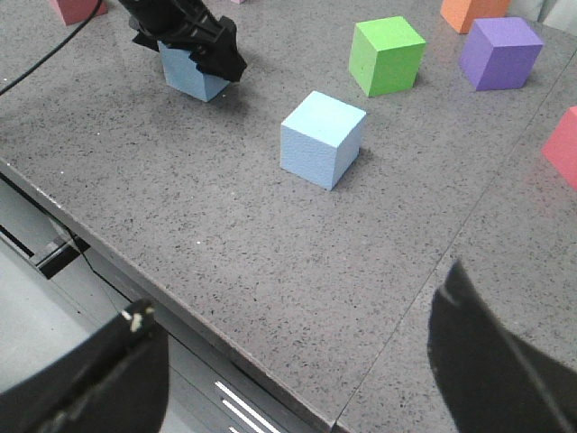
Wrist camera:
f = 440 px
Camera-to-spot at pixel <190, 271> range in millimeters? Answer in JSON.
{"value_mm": 375}

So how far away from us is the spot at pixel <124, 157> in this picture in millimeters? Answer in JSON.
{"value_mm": 455}

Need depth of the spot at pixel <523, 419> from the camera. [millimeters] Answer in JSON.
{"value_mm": 72}

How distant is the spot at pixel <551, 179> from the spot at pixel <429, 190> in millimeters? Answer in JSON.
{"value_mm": 129}

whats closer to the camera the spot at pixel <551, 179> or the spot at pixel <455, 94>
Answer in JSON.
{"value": "spot at pixel <551, 179>"}

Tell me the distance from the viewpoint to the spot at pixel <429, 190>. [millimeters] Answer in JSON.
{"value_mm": 440}

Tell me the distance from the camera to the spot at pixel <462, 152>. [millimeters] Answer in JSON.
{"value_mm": 476}

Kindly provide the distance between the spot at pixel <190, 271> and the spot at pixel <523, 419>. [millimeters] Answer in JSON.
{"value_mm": 326}

